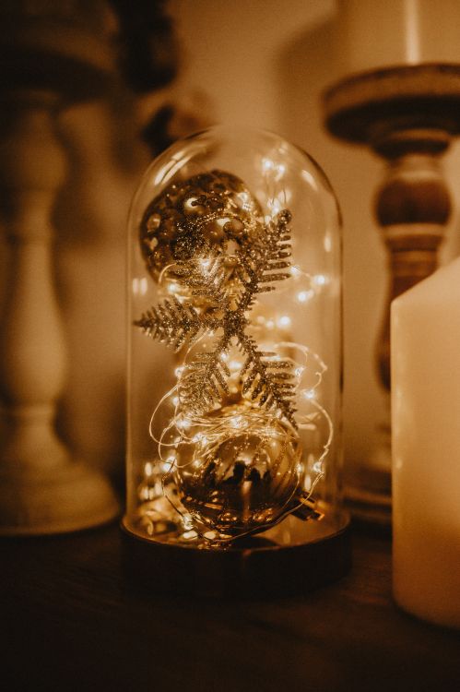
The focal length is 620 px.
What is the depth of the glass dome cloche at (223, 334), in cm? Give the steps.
Opposite edges: (223, 130), (234, 594)
Actual span ≈ 36.5 cm
Span in the image = √((234 − 223)² + (594 − 130)²) = 464 px
Depth = focal length × actual span / span in the image = 620 × 36.5 / 464 = 48.8 cm
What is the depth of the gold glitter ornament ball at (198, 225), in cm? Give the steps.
Opposite edges: (142, 255), (256, 198)
Actual span ≈ 10.0 cm
Span in the image = √((256 − 142)² + (255 − 198)²) = 127 px
Depth = focal length × actual span / span in the image = 620 × 10.0 / 127 = 48.8 cm
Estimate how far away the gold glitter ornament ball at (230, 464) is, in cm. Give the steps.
Opposite edges: (245, 408), (245, 535)
Actual span ≈ 9.1 cm
Span in the image = 535 − 408 = 127 px
Depth = focal length × actual span / span in the image = 620 × 9.1 / 127 = 44.4 cm
